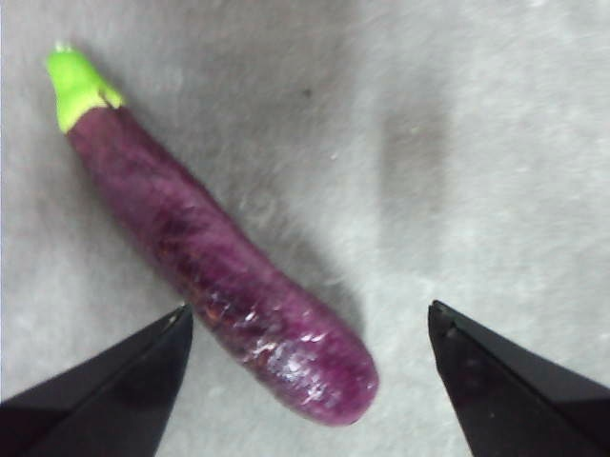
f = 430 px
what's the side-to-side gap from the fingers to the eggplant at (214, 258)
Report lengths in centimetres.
left 3.3 cm
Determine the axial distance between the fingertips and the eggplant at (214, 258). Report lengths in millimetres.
21 mm
